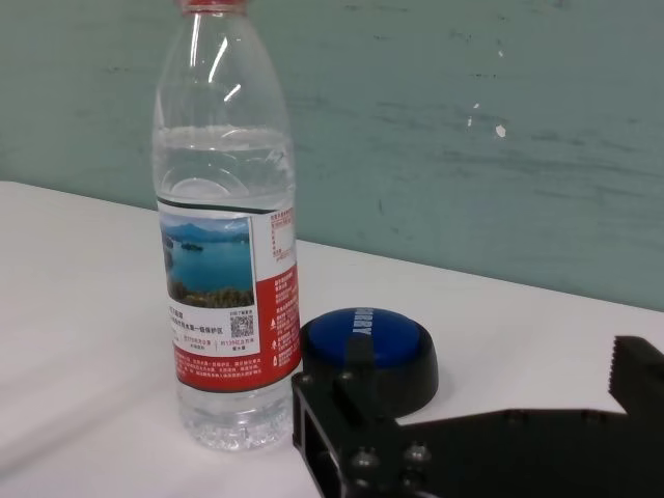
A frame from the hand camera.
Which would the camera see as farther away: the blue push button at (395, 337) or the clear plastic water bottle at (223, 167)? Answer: blue push button
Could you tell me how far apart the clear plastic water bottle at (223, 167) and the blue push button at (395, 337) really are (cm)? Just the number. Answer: 14.0
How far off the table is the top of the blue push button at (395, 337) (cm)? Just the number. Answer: 4.1
